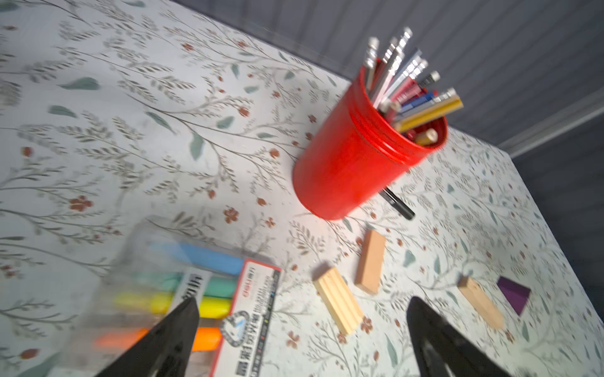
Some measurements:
Operator: Was the camera aimed too far left to have the pale wood block at (470, 289) centred?
Robot: yes
Operator: If a flash went off at the camera, which object would its light reach first, the red pencil cup at (357, 155) or the pale wood block at (470, 289)?
Robot: the red pencil cup
Operator: If you moved straight from the lens to each object at the same pace, which trip, to the red pencil cup at (357, 155) or the pale wood block at (470, 289), would be slower?
Robot: the pale wood block
Operator: If I drag the pale wood block at (470, 289) straight toward the grooved block at (330, 284), which way does it move in the image, left or right?
Robot: left
Operator: If the picture were mirrored top-to-bottom, would the red pencil cup at (357, 155) then sit nearer the bottom edge than the pale wood block at (470, 289)?
Robot: yes
Operator: Suppose the photo is turned upside down. Does the red pencil cup at (357, 155) end up nearer the top than the grooved block at (330, 284)?
Robot: no
